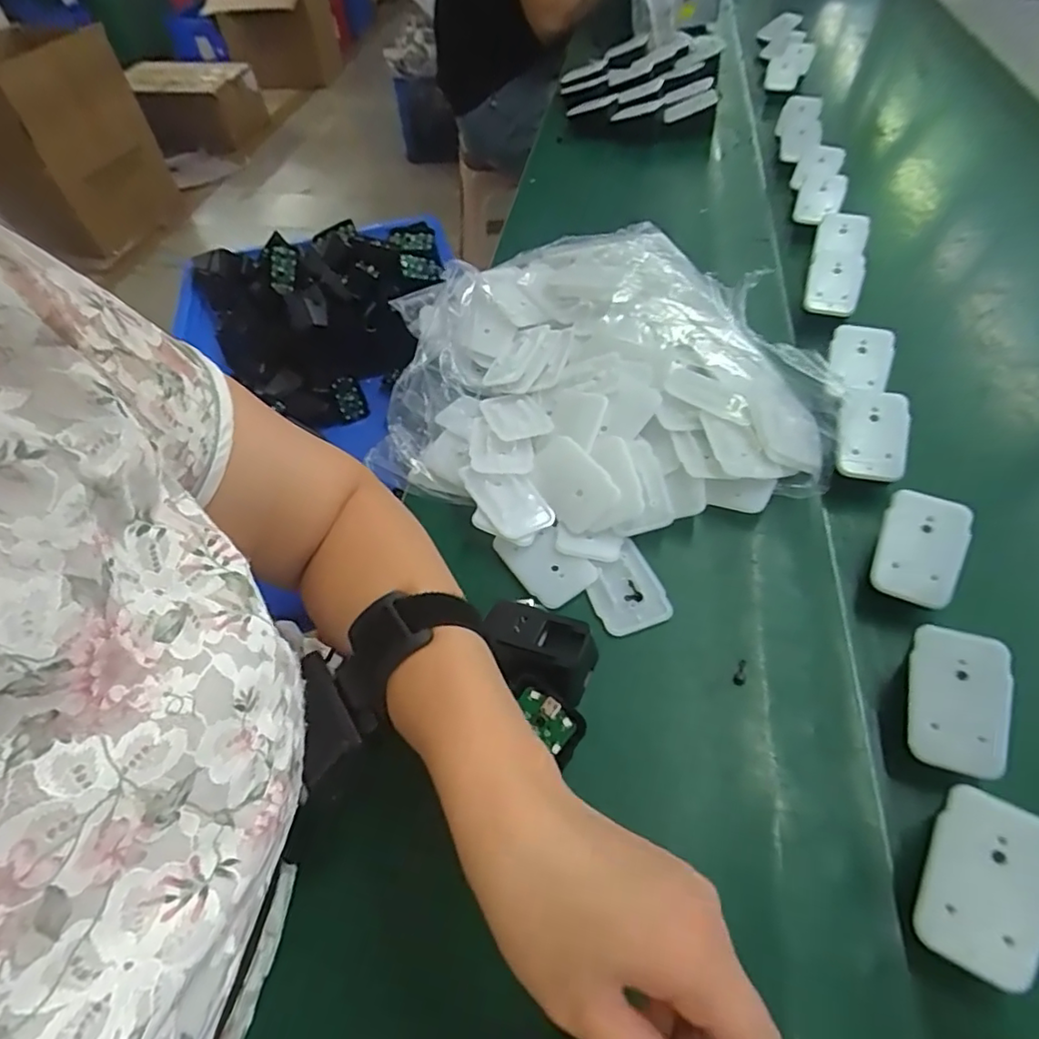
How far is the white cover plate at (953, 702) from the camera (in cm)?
29.6
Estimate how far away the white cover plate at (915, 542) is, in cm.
35.3
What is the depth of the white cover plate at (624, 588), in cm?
37.6
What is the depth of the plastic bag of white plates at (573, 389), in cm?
47.0
